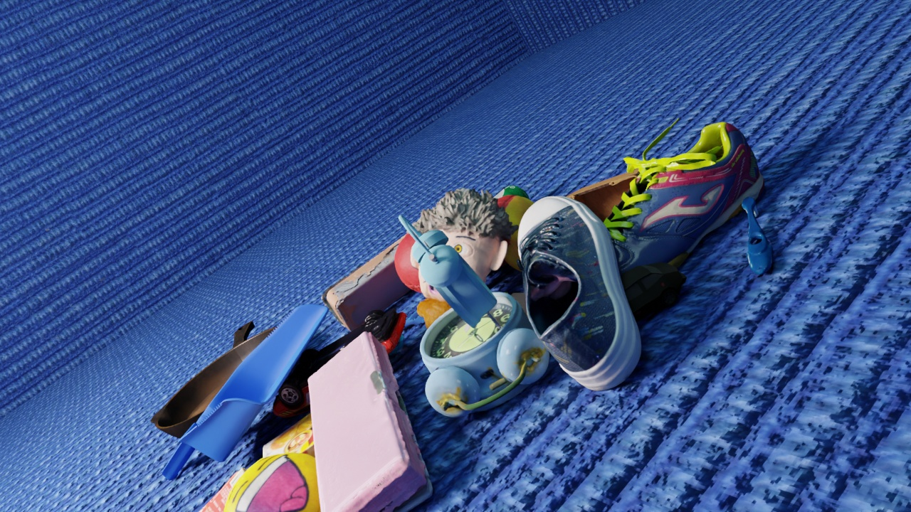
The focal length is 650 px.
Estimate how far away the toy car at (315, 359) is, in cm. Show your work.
Opposite edges: (273, 406), (405, 313)
True size ≈ 19.1 cm
Apparent size = √((405 - 273)² + (406 - 313)²) = 161 px
Depth = focal length × true size / apparent size = 650 × 19.1 / 161 = 77.1 cm
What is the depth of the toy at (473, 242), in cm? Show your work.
Opposite edges: (394, 257), (532, 202)
True size ≈ 19.6 cm
Apparent size = √((532 - 394)² + (257 - 202)²) = 149 px
Depth = focal length × true size / apparent size = 650 × 19.6 / 149 = 85.5 cm
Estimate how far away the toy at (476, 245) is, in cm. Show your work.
Opposite edges: (406, 285), (503, 207)
True size ≈ 14.4 cm
Apparent size = √((503 - 406)² + (285 - 207)²) = 124 px
Depth = focal length × true size / apparent size = 650 × 14.4 / 124 = 75.5 cm
